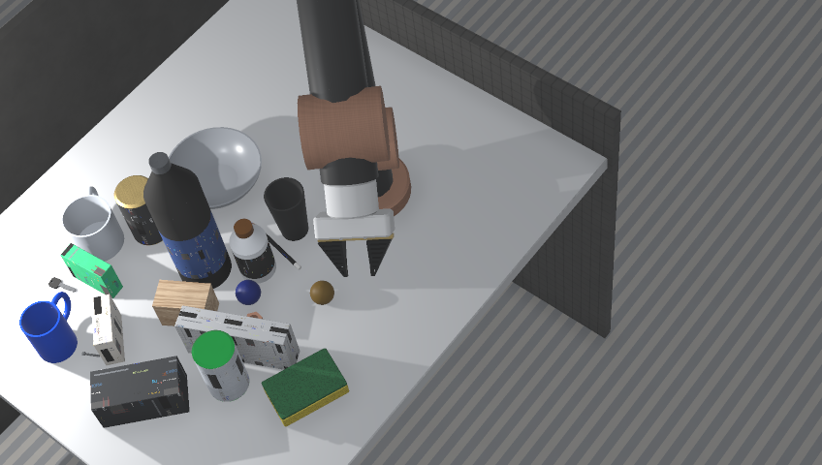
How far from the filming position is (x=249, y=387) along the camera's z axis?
7.046 ft

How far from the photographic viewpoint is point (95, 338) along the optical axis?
84.35 inches

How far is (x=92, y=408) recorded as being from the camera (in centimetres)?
207.9

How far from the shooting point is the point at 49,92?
246.0cm

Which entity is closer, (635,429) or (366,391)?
(366,391)

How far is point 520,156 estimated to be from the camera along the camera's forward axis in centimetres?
233.8

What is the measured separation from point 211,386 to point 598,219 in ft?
2.64

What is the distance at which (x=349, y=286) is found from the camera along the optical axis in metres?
2.23

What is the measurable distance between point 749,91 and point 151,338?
1.61 m

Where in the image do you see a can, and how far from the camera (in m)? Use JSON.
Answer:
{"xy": [220, 365], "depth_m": 2.039}

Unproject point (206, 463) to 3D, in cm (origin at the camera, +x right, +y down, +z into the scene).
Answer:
(-31.3, 35.4, 208.5)

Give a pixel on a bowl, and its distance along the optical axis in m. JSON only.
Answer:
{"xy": [220, 163], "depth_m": 2.389}

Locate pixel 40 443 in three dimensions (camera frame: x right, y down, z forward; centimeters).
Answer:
(-77.5, 44.1, 284.4)

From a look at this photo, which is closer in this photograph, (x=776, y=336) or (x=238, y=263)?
(x=238, y=263)

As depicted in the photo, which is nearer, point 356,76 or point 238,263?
point 356,76

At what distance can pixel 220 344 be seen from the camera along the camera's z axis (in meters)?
2.06

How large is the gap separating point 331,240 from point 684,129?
4.849 feet

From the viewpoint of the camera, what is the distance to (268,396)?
6.892ft

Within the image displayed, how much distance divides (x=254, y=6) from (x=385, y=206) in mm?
565
